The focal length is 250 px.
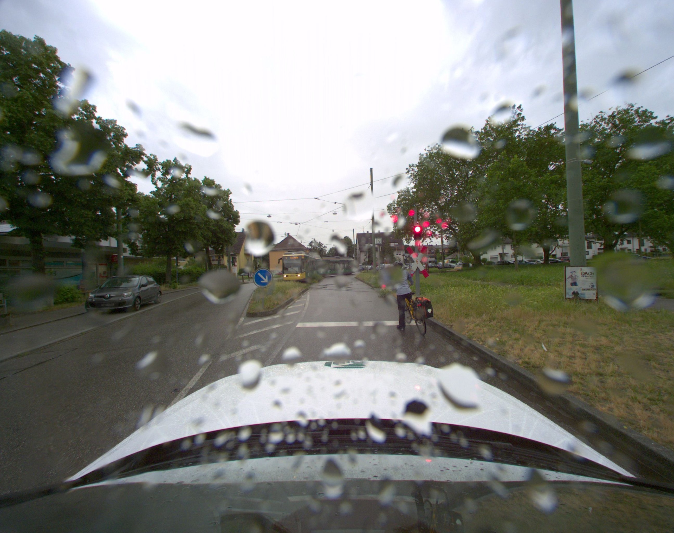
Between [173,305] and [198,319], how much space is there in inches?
220

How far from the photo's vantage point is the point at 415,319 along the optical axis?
18.6 feet

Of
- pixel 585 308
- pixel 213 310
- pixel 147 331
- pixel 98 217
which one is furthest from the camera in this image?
pixel 98 217

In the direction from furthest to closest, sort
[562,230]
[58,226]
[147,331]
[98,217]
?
[562,230], [98,217], [58,226], [147,331]

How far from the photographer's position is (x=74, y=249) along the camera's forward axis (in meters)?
18.9

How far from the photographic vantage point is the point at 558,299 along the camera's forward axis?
21.1 feet

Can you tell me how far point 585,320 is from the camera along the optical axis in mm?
5525

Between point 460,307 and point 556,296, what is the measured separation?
2549 mm

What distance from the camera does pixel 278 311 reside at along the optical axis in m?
8.84

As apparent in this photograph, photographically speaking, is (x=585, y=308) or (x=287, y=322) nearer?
(x=585, y=308)

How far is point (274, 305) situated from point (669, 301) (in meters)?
12.1

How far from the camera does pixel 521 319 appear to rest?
18.9ft

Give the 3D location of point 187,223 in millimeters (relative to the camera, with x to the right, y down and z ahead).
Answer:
(-13260, -3559, 21726)

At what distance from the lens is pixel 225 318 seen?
826cm

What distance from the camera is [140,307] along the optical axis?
11.5m

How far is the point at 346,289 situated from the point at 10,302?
16797 mm

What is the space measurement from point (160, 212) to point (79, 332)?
1628cm

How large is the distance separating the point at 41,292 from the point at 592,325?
21229 mm

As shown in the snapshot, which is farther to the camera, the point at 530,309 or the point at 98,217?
the point at 98,217

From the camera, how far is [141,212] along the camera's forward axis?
20776 mm

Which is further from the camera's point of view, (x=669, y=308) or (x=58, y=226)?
(x=58, y=226)

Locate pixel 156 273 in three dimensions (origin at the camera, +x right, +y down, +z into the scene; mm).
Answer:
(-20162, 903, 27492)

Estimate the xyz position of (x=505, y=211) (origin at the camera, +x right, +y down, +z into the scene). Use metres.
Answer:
(12.92, -4.13, 19.90)
